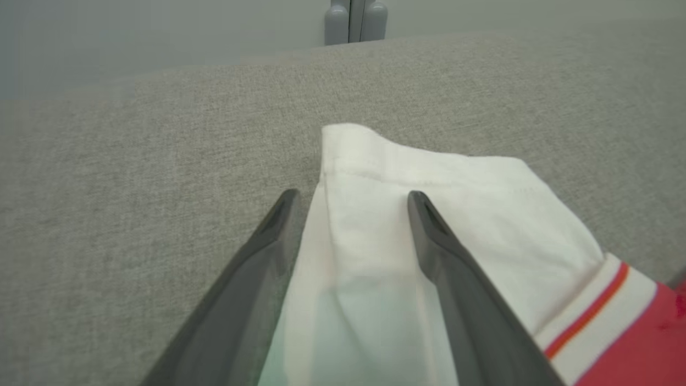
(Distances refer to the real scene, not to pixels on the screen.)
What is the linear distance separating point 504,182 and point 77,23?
53.7 cm

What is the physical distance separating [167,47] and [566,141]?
0.51 meters

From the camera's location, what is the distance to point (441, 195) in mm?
115

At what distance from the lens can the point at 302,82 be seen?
0.506 ft

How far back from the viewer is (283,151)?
0.13 meters

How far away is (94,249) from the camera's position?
0.10 m

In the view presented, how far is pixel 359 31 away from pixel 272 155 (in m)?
0.43

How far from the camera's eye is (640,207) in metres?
0.12

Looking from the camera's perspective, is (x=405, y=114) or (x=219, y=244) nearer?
(x=219, y=244)

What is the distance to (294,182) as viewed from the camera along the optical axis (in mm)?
118

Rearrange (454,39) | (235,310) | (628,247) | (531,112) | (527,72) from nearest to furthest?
1. (235,310)
2. (628,247)
3. (531,112)
4. (527,72)
5. (454,39)

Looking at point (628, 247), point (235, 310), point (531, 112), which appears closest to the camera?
point (235, 310)

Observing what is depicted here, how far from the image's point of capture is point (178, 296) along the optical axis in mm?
95

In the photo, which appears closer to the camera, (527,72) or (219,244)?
(219,244)

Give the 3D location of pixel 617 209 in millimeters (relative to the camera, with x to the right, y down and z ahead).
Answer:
(130, 8, 119)

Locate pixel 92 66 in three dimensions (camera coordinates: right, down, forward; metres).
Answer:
(-0.387, -0.195, 0.389)

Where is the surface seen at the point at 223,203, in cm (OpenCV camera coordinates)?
(-5.0, 0.4, 11.2)

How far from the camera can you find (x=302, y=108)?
142 mm

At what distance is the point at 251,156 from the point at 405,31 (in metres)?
0.47

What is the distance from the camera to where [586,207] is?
0.12 meters

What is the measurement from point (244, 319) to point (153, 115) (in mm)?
127

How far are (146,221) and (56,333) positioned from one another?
4.6 cm
